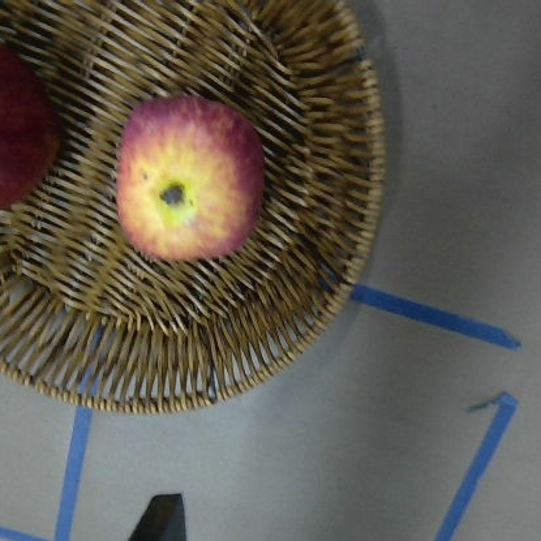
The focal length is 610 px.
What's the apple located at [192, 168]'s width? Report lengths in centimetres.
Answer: 6.1
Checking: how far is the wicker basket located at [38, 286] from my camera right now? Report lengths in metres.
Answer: 0.341
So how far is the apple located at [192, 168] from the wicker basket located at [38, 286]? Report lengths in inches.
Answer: 5.8
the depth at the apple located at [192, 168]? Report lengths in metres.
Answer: 0.249
